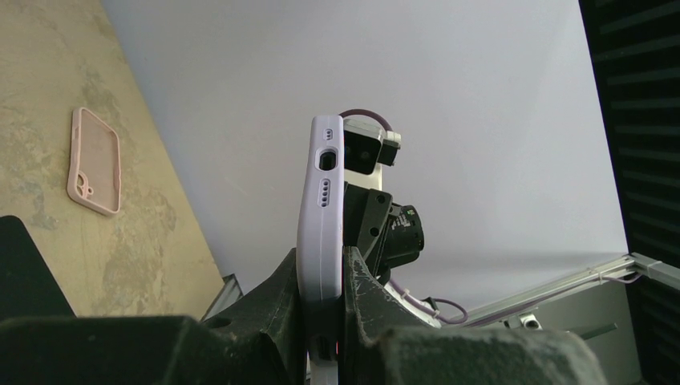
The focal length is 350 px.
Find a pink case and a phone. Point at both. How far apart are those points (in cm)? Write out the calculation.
Pink case: at (93, 188), depth ≈ 45.3 cm
Phone: at (319, 224), depth ≈ 10.0 cm
Gap in the image plane ≈ 32.8 cm
Depth gap = 45.3 − 10.0 = 35.3 cm
Distance = √(gap in the image plane² + depth gap²) = √(32.8² + 35.3²) = 48.2 cm
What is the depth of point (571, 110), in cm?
75.3
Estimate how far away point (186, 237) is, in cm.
66.1
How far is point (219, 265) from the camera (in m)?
0.793
